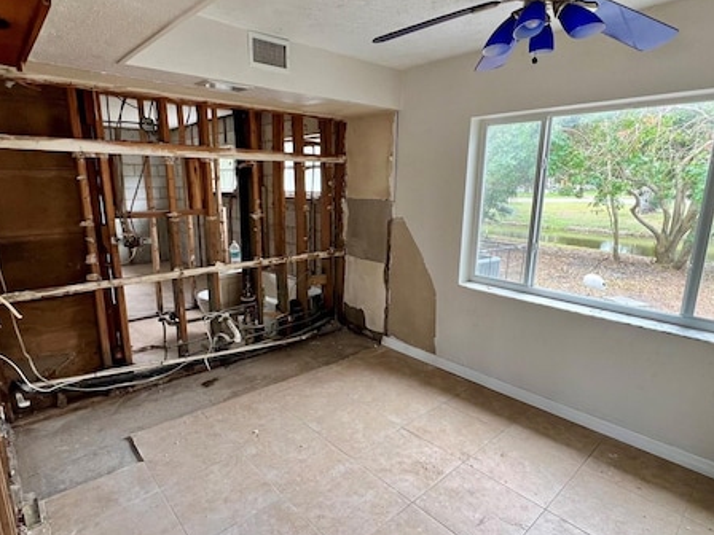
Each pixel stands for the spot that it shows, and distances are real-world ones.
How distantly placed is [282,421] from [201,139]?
2.30 m

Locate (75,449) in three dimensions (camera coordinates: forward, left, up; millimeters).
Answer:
(2419, 1713, -1113)

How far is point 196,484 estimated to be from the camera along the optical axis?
7.08 ft

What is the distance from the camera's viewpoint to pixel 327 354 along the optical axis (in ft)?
12.9

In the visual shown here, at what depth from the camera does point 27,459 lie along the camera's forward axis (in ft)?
7.63

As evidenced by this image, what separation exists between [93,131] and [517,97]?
297 centimetres

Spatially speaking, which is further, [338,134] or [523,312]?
[338,134]

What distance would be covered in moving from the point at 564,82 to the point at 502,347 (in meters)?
1.90

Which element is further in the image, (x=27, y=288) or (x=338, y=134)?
(x=338, y=134)

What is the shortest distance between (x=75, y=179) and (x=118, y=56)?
1066mm

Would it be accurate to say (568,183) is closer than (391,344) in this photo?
Yes

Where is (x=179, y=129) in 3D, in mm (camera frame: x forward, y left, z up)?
(3207, 1403, 1079)

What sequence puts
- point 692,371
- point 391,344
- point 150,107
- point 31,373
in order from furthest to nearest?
point 391,344
point 150,107
point 31,373
point 692,371

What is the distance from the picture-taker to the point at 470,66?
3.11 meters

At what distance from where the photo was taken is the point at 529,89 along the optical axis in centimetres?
284

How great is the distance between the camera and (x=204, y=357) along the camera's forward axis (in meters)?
3.48

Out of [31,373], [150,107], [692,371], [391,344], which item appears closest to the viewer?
[692,371]

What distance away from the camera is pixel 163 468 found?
2270 millimetres

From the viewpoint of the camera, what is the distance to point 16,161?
102 inches

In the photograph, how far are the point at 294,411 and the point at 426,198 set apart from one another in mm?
2061

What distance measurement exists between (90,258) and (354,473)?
2.34m

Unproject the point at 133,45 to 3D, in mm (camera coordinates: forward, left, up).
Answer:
(2011, 1106, 1092)

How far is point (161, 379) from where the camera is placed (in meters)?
3.28
